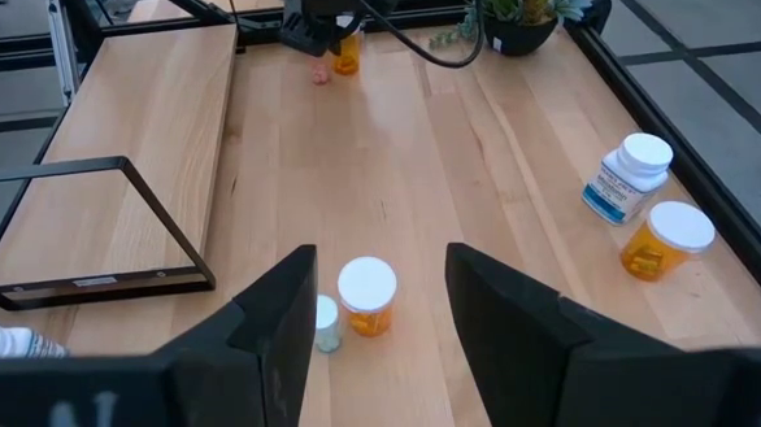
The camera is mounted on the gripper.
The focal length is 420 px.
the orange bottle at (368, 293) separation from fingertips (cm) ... 22
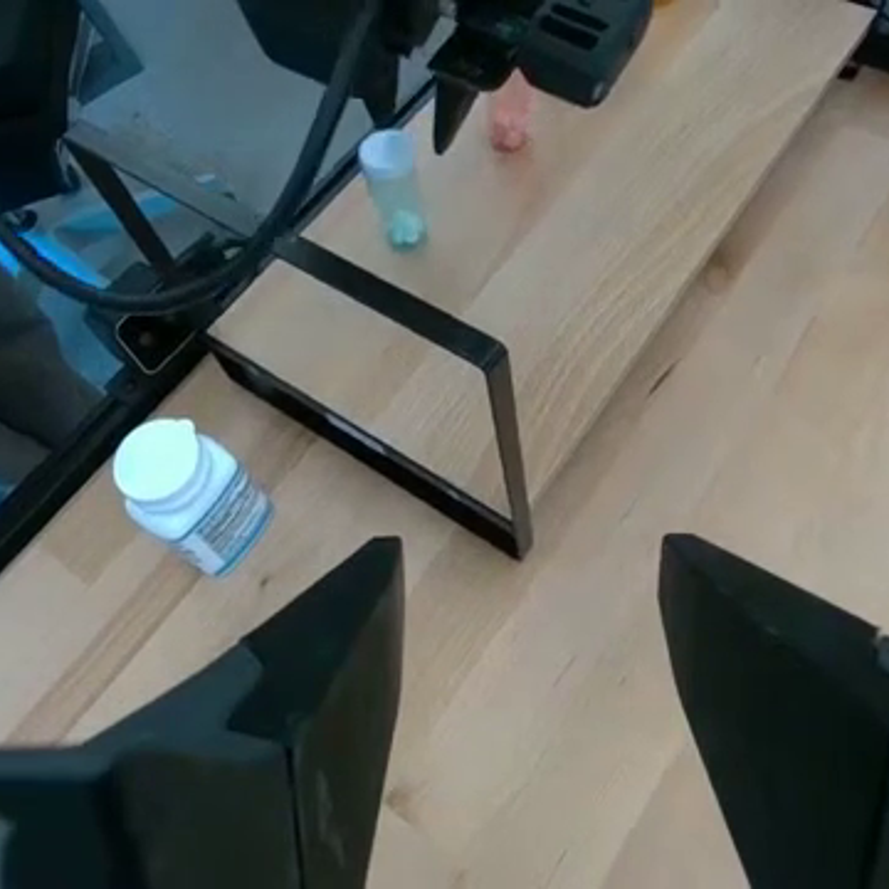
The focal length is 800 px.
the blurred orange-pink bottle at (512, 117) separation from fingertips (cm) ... 39
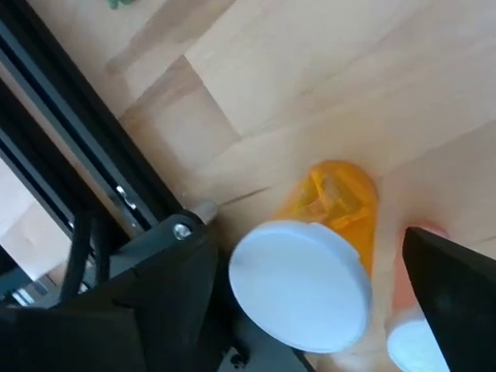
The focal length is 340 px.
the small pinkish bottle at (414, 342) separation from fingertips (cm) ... 4
